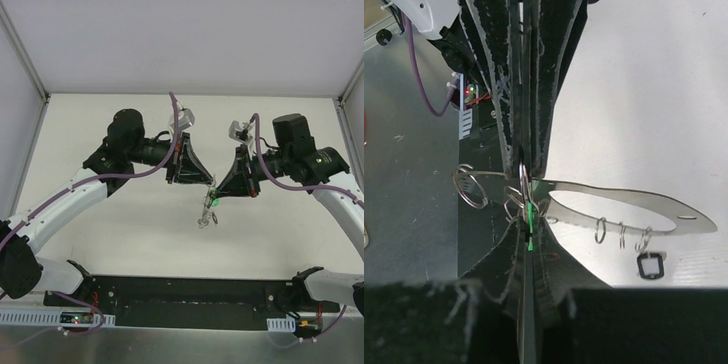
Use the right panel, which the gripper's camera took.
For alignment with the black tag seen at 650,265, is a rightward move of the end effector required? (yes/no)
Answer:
yes
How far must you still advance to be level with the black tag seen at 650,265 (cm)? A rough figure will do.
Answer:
approx. 9 cm
